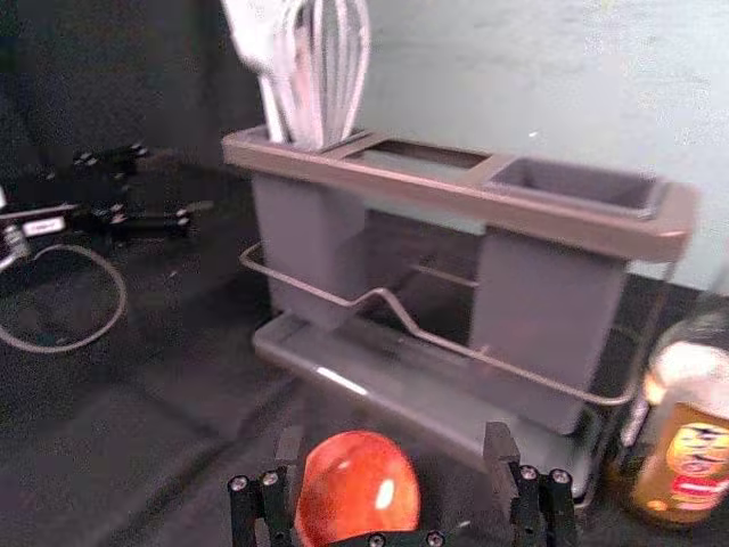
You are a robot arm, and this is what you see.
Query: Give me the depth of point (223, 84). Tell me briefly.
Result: Estimated at 32.4 inches.
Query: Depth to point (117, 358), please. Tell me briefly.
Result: Its depth is about 13.3 inches.
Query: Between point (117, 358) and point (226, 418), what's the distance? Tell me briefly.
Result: Around 4.5 inches, point to point.
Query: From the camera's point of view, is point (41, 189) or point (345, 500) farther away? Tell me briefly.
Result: That would be point (41, 189).
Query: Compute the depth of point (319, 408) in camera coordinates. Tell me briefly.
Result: Looks like 11.6 inches.
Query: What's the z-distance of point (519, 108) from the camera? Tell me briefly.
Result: Roughly 28.4 inches.
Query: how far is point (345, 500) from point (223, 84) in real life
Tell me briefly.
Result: Just about 31.5 inches.
